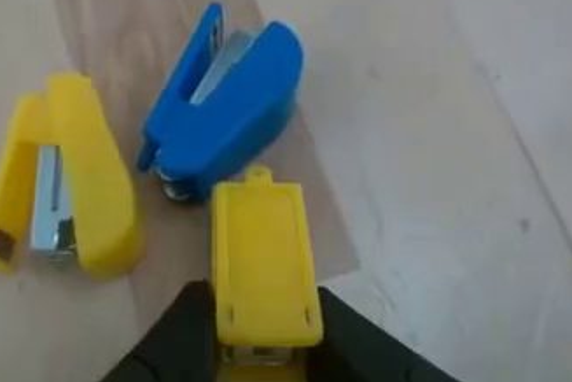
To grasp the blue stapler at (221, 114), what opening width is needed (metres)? That'd be about 0.025 m.
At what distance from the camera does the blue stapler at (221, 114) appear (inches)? Its depth is about 4.3 in.
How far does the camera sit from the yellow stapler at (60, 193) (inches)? It's roughly 4.2 in from the lens.
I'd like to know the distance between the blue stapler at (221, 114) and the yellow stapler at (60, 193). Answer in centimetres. About 3.4 cm apart.
